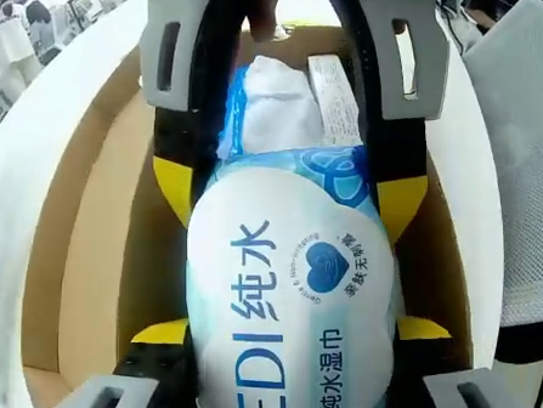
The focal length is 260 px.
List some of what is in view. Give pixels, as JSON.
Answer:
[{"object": "white table", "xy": [18, 170]}, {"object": "open cardboard shoe box", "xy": [97, 243]}]

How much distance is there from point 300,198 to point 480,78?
414 mm

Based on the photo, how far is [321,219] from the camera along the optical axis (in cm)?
9.2

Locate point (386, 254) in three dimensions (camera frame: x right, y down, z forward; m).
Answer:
(0.042, 0.018, 0.087)

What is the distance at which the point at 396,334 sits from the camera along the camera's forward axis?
80 millimetres

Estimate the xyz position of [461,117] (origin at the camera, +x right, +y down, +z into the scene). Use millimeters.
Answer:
(230, -109, 240)

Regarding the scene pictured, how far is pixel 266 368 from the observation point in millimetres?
74

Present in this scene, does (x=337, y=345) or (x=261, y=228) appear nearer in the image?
(x=337, y=345)

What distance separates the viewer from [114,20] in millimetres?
570

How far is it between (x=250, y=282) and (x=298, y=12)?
487mm

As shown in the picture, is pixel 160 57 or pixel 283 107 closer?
pixel 160 57

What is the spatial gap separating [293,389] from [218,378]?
27mm

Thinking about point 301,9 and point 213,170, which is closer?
point 213,170

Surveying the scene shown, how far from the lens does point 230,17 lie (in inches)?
2.95

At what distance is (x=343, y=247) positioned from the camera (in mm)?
87

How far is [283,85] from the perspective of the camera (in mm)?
177

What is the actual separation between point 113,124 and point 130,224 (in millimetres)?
204

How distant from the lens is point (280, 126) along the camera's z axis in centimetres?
16.1
